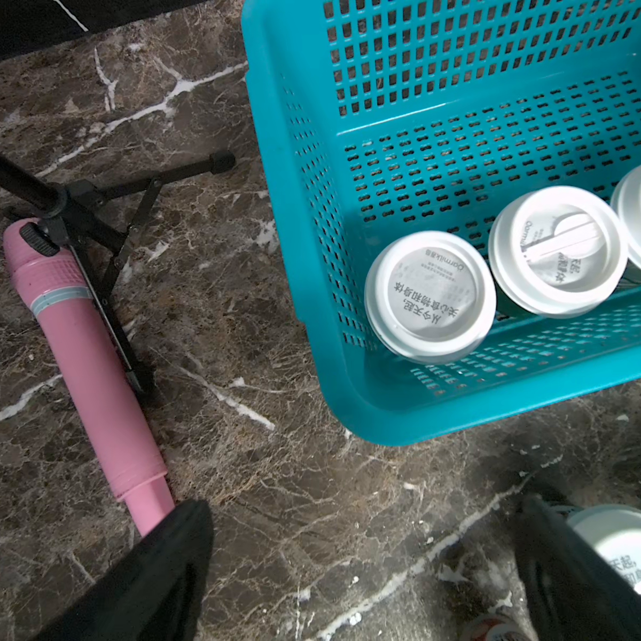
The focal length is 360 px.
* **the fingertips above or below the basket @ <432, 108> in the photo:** below
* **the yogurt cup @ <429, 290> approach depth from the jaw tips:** 0.125 m
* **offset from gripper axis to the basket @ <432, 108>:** right: 0.061 m, then up: 0.094 m
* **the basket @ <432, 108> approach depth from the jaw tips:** 0.286 m
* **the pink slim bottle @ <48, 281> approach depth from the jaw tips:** 0.167 m
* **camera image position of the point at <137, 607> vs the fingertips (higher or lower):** lower
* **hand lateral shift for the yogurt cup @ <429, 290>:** right: 0.039 m
